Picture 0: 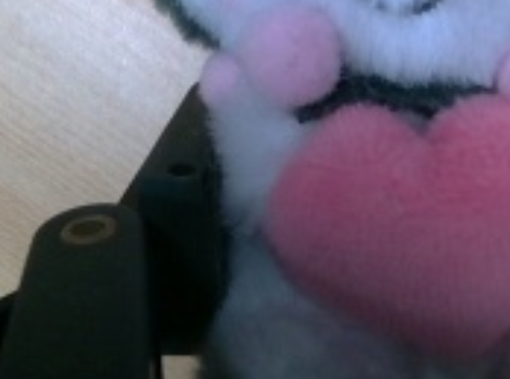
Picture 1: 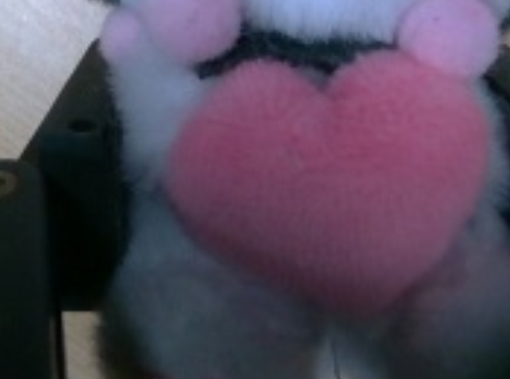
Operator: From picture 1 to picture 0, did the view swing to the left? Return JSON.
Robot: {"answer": "yes"}
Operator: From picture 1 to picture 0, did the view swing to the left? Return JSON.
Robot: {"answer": "yes"}
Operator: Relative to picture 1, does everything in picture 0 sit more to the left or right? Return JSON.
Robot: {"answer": "right"}
